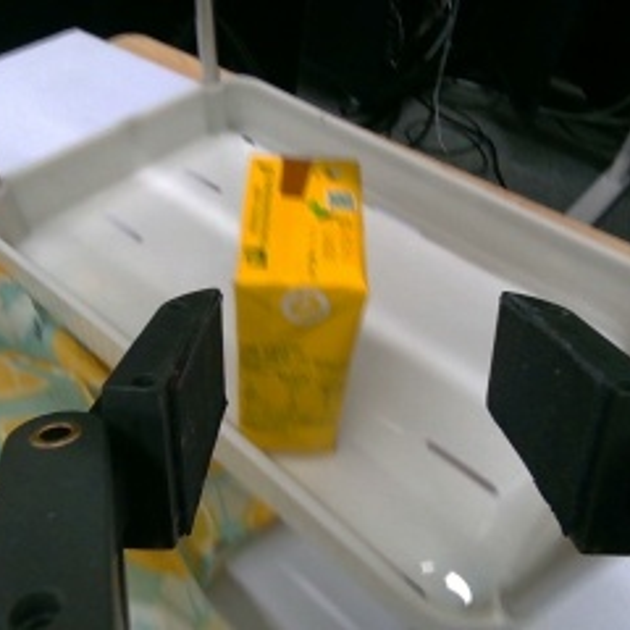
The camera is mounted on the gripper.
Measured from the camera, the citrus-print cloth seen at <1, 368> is twenty-two centimetres away.
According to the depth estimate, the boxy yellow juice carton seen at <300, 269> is seventeen centimetres from the camera.
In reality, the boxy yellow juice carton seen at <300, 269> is four centimetres wide.
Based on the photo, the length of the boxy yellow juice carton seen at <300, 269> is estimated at eleven centimetres.
